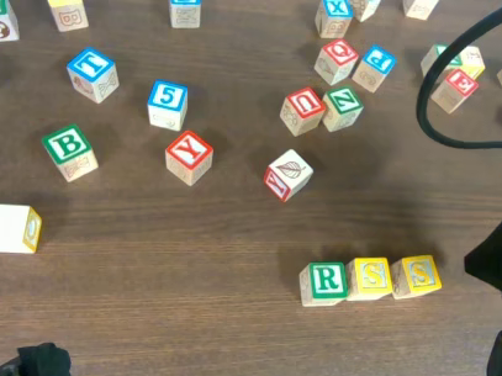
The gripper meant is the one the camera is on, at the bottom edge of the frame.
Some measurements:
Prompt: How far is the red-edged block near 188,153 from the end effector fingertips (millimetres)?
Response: about 275mm

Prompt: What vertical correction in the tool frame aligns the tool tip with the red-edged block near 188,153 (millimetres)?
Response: 26mm down

